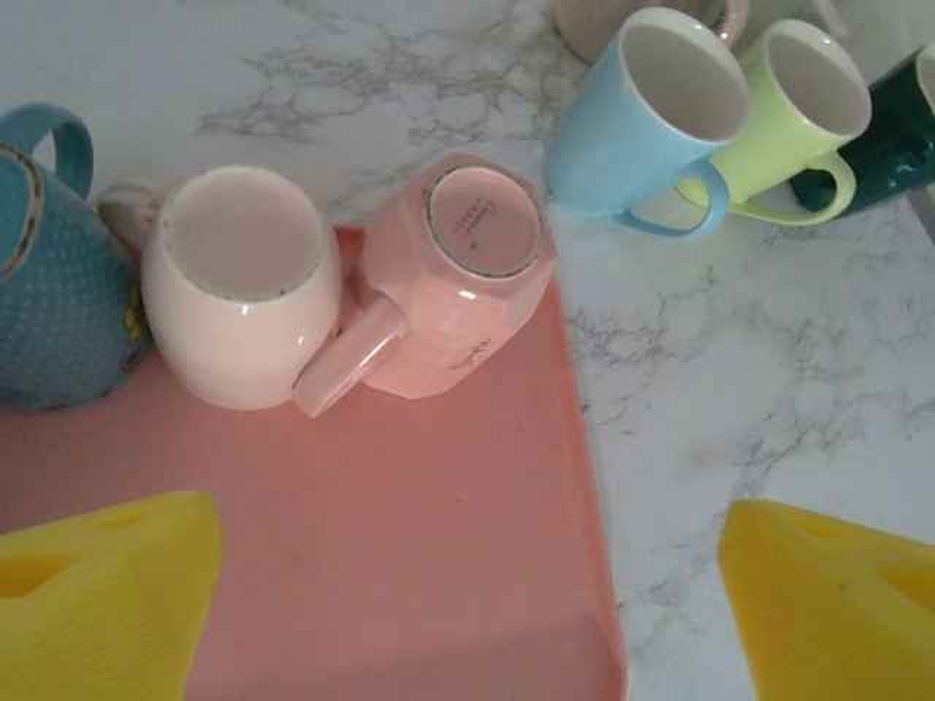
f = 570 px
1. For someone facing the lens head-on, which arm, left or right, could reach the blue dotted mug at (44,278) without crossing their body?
right
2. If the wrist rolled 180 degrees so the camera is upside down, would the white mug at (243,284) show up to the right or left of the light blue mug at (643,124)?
right
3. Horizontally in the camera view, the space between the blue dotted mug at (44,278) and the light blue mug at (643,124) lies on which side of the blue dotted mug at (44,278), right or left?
right
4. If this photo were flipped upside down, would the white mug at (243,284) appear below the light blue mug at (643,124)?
no
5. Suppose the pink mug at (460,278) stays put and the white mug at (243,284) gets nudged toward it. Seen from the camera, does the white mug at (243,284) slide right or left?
right
